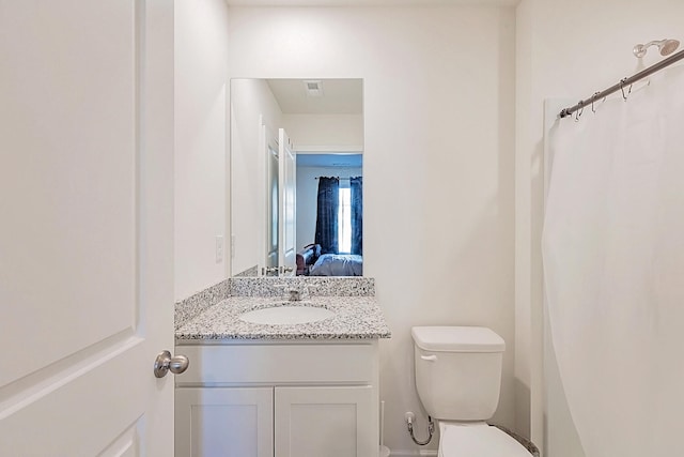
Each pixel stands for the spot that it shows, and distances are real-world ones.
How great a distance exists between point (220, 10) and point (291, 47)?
1.23ft

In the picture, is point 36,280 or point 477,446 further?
point 477,446

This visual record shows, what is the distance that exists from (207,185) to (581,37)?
6.20 ft

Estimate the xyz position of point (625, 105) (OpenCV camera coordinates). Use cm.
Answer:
(92, -40, 114)

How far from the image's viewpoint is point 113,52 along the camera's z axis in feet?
2.13

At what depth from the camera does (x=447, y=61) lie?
1.87m

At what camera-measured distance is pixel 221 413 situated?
127 cm

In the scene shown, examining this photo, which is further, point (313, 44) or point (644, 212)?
point (313, 44)

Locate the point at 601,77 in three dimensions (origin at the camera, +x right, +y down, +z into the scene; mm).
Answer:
(1220, -709, 1655)

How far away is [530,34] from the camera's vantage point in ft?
5.61

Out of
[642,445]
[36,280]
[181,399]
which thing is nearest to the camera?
[36,280]

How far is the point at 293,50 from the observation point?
1.87 meters

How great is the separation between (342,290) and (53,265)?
1.46 meters

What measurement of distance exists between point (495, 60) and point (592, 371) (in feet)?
5.01

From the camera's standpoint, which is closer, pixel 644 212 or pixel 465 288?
pixel 644 212

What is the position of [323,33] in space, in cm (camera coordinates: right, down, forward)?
(-10, -103, 186)

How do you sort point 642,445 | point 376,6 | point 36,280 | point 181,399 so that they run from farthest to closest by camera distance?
point 376,6
point 181,399
point 642,445
point 36,280

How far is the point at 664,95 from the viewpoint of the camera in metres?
1.01

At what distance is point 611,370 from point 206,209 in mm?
1649

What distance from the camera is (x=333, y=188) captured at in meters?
1.91

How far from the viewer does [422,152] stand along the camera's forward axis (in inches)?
73.6

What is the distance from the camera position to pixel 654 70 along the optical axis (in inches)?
41.9

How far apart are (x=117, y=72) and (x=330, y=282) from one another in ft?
4.61
